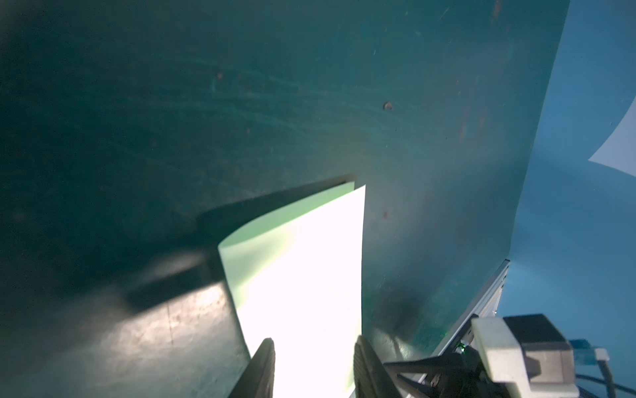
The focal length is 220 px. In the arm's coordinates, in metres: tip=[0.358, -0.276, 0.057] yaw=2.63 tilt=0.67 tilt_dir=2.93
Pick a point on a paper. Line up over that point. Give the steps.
Paper: at (302, 275)
Going straight down, the gripper lands at: (263, 285)
Gap right in the picture ≈ 0.027 m
Gap up in the picture ≈ -0.003 m
Picture right, in the arm's axes = (cos(yaw), sin(yaw)) = (cos(2.63), sin(2.63)) = (-0.872, 0.490)
Picture up, in the arm's axes = (-sin(yaw), cos(yaw)) = (-0.490, -0.872)
Move = gap right × picture right + gap up × picture up = 0.027 × (-0.872, 0.490) + (-0.003) × (-0.490, -0.872) = (-0.022, 0.016) m
Target = tip + move = (0.358, -0.276) + (-0.022, 0.016) = (0.336, -0.260) m
Distance to move = √((-0.022)² + 0.016²) = 0.027 m
Lined up to begin with (within 0.02 m)? 0.027 ≥ 0.02, so no
